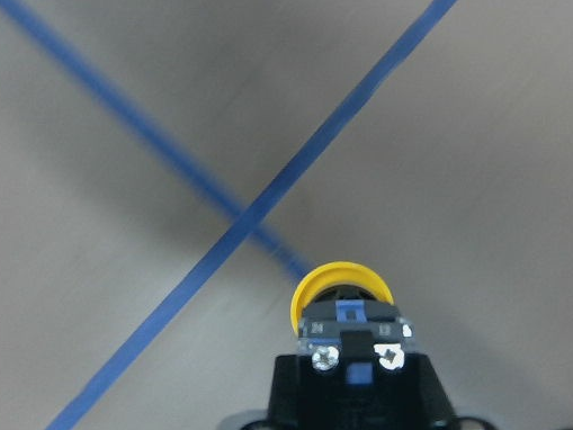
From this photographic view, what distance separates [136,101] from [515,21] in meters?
0.197

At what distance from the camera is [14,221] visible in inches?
10.71

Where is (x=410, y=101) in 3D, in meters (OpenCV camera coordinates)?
(0.064, -0.058, 0.267)

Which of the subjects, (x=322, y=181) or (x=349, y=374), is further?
(x=322, y=181)

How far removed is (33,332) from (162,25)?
0.170 m

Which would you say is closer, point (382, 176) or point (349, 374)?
point (349, 374)

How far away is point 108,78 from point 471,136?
18.6cm

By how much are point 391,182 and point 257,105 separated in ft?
0.262

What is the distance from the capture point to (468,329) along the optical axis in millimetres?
284

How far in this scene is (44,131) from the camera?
266 millimetres

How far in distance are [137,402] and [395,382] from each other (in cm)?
19.5

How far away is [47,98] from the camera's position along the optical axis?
264mm

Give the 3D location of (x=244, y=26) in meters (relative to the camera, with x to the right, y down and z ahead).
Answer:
(-0.021, -0.094, 0.260)

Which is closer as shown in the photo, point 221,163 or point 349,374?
point 349,374

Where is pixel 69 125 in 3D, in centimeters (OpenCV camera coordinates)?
(-10.7, -4.4, 26.6)

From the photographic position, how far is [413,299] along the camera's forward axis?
0.282 meters

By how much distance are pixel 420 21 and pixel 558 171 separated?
0.109 meters

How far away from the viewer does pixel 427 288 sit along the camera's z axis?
0.281 m

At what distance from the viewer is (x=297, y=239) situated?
276 mm

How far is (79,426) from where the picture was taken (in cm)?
28.8

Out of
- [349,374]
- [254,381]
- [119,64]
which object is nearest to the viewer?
[349,374]

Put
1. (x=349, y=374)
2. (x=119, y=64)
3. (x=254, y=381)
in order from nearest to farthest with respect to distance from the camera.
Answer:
(x=349, y=374), (x=119, y=64), (x=254, y=381)

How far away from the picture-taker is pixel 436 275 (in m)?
0.280
